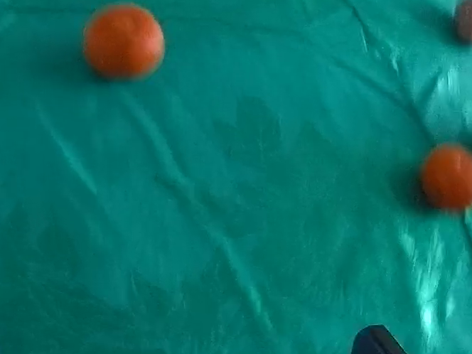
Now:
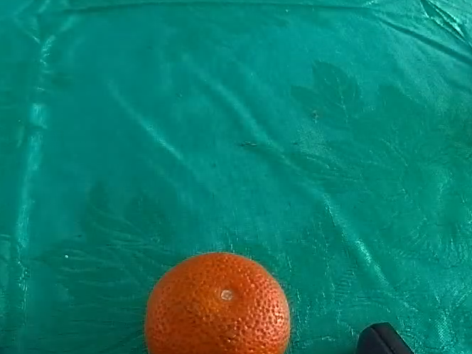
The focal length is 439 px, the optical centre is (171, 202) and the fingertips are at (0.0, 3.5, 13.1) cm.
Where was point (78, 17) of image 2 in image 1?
[15, 16]
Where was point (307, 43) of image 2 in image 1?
[236, 68]
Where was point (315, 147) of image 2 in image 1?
[225, 187]
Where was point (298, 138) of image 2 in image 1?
[209, 176]
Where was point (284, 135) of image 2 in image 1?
[197, 171]
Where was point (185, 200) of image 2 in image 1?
[94, 233]
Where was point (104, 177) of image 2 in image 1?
[22, 202]
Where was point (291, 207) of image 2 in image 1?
[193, 248]
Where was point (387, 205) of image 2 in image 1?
[285, 252]
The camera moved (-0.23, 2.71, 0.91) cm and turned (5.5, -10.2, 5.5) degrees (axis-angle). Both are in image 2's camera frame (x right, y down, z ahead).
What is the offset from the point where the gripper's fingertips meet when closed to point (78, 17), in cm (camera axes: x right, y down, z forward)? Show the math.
In image 1: (15, 16)
Lens distortion: large, but it mostly cancels out here
With the camera's turn undone = (15, 16) rotated by (-5.5, 10.2, -5.5) degrees = (89, 82)
Disparity in y = 82 − 17 = 65 px
Pixels from centre = 82 − 202 = -120 px
Depth = (focal length × move down − pixels from centre × move ahead) ÷ disparity = (439 × 2.71 − (-120) × 0.91) ÷ 65 = (1189.69 − (-109.2)) ÷ 65 = 1298.89 ÷ 65 = 20.0 cm
Right of the camera ≈ -4.6 cm
Down from the camera ≈ -9.1 cm
From the fingertips = (right, down, depth) − fingertips = (-4.6, -9.1, 20.0) − (0.0, 3.5, 13.1) = (-4.6, -12.6, 6.9) cm
Between the fingers? no
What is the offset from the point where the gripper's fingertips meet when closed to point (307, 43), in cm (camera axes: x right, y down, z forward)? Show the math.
In image 1: (236, 68)
Lens distortion: too large to triangulate
Estimated depth ≈ 19.6 cm
Right of the camera ≈ 6.6 cm
Down from the camera ≈ -7.7 cm
From the fingertips = (right, down, depth) − fingertips = (6.6, -7.7, 19.6) − (0.0, 3.5, 13.1) = (6.6, -11.2, 6.5) cm
Between the fingers? no
